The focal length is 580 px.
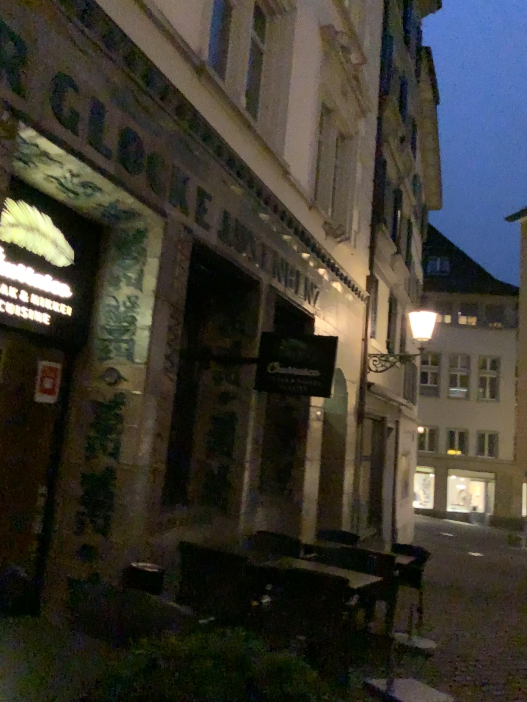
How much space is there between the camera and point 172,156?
14.9 feet

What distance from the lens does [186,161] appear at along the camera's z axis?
4711mm

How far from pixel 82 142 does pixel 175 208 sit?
1.09m

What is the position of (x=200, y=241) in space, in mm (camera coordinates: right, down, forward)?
(-522, -859, 4875)

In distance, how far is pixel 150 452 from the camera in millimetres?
4203

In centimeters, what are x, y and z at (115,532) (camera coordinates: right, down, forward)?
(-106, 136, 417)

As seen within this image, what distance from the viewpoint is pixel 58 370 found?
172 inches

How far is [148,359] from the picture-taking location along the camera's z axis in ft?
13.8

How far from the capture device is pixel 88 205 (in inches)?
155

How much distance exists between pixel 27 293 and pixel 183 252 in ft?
4.42

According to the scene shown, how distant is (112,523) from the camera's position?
4.16 m

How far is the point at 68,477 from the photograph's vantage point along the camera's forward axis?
4203 mm

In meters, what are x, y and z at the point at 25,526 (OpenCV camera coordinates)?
(-1.81, 1.39, 4.40)

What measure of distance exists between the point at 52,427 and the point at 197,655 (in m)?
3.34

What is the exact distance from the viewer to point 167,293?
4.43 meters
